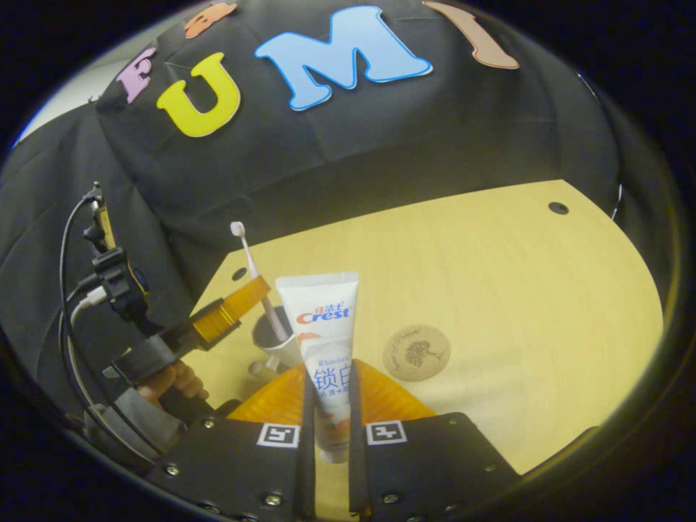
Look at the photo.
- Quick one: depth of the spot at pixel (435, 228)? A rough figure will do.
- 19 inches
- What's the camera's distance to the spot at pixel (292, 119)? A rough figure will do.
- 19 inches
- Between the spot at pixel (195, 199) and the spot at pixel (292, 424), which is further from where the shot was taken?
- the spot at pixel (195, 199)
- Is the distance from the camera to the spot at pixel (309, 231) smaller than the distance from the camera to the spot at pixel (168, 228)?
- yes
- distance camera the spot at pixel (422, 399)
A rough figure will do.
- 9 inches
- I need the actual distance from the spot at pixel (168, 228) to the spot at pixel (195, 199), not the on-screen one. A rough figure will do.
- 12 inches
